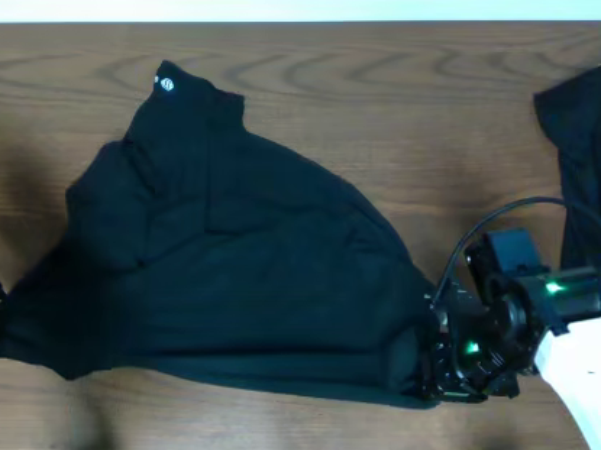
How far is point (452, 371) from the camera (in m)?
0.681
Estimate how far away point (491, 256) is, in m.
0.639
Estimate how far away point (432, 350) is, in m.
0.686
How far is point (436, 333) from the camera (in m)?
0.697
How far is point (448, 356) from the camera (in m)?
0.688
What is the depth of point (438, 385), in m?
0.668
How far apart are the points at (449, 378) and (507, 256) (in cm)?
14.1
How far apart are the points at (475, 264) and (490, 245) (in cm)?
2.7
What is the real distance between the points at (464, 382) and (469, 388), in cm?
0.8
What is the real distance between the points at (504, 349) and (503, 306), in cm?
8.0
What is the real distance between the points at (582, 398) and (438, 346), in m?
0.199
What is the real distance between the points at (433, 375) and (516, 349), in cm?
9.4
